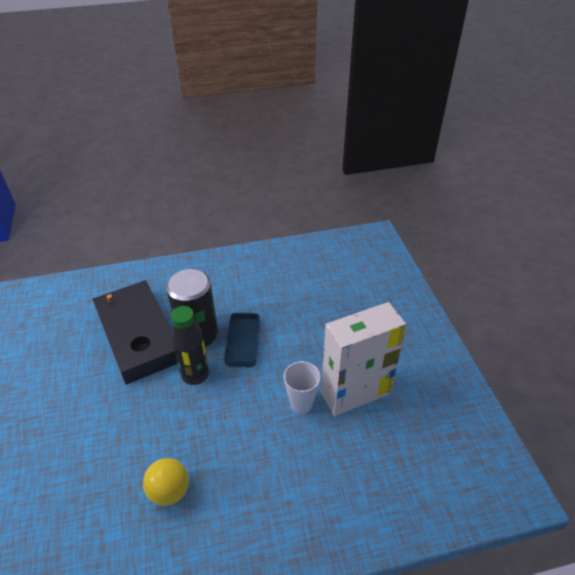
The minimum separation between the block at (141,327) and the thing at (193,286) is 0.007 m.
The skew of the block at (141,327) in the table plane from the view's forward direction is 28°.
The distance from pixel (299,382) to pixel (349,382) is 0.088 m.
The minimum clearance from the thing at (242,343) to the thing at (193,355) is 0.026 m.
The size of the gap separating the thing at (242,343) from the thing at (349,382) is 0.114 m.
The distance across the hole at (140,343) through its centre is 0.031 m.
